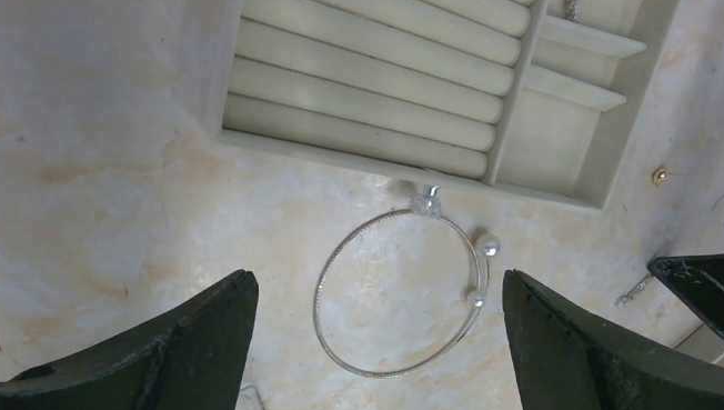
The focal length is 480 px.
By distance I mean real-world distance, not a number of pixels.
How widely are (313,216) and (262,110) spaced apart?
0.209ft

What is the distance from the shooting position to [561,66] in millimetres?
269

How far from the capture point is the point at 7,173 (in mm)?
195

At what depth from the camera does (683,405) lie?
59 mm

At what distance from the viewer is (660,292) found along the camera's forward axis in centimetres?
37.3

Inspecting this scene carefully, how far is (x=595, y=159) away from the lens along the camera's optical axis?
11.37 inches

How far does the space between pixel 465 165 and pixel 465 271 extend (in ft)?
0.25

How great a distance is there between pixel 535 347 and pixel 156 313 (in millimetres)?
185

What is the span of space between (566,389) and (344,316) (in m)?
0.18

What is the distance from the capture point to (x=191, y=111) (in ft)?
0.70

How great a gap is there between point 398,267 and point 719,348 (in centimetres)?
31.5

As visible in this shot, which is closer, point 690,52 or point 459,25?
point 459,25

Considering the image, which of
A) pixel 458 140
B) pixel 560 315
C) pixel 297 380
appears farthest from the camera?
pixel 297 380

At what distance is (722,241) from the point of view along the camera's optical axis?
0.38 m

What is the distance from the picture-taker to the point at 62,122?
197mm

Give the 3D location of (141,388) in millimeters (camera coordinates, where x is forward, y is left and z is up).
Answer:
(78, 36, -30)

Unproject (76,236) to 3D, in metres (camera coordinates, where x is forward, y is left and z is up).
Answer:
(0.211, 0.124, -0.014)

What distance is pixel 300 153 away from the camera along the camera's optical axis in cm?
20.9

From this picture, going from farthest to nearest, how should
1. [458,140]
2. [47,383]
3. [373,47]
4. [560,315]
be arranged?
1. [458,140]
2. [373,47]
3. [560,315]
4. [47,383]

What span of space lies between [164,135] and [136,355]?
14.8 centimetres

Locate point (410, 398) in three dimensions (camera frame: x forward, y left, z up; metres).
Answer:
(0.309, -0.032, -0.127)

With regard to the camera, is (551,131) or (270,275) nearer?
(270,275)

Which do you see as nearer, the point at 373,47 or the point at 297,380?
the point at 373,47
